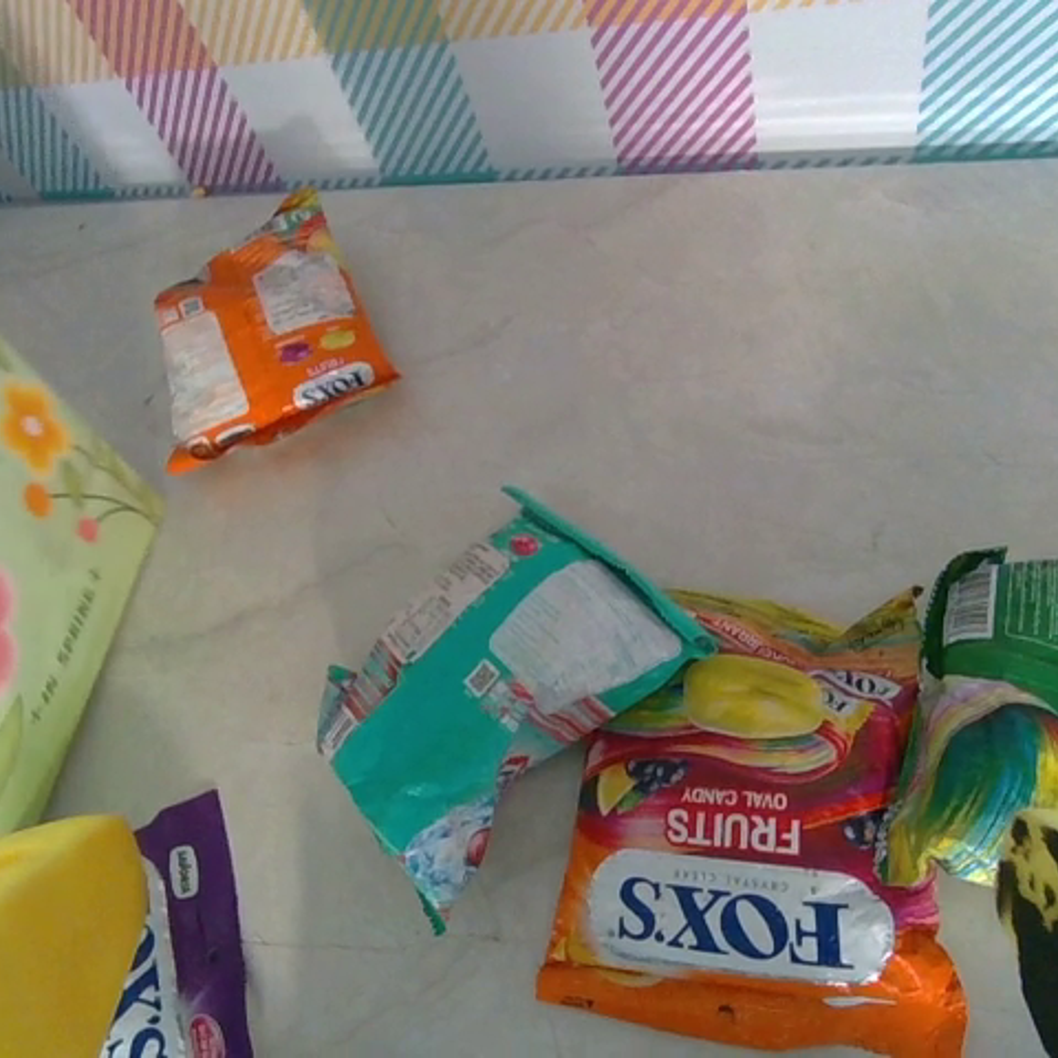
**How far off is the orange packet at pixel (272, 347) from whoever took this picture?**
459 millimetres

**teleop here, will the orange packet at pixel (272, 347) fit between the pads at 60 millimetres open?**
nope

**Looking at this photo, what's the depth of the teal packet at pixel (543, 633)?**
315 millimetres

